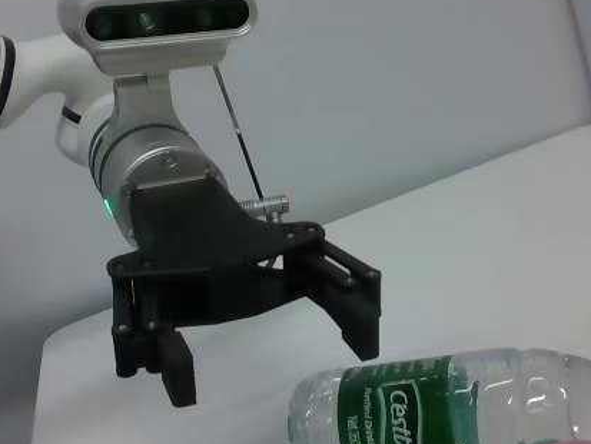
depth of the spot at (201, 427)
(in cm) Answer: 55.7
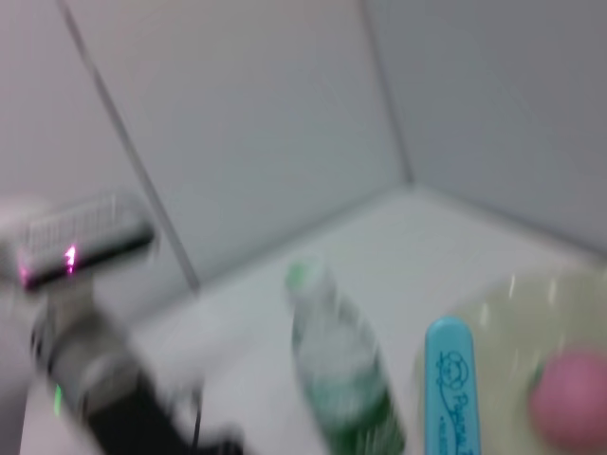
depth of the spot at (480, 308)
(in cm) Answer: 49.7
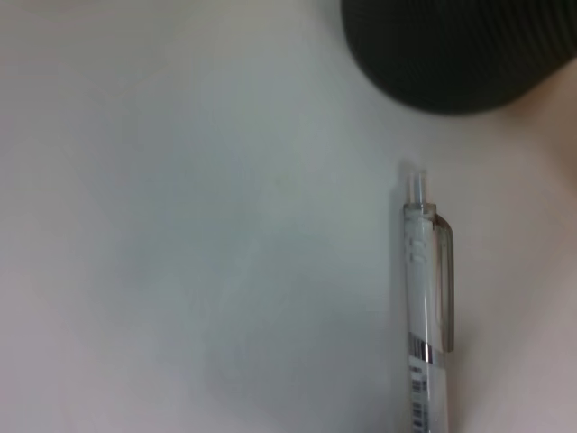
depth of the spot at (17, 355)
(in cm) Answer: 19.3
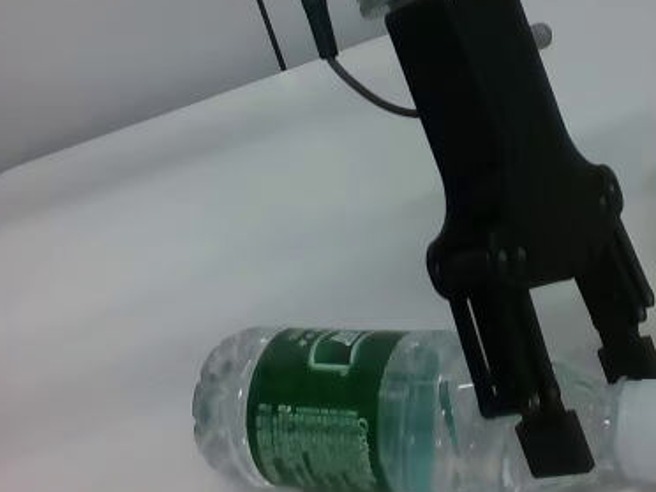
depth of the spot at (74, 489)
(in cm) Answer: 47.5
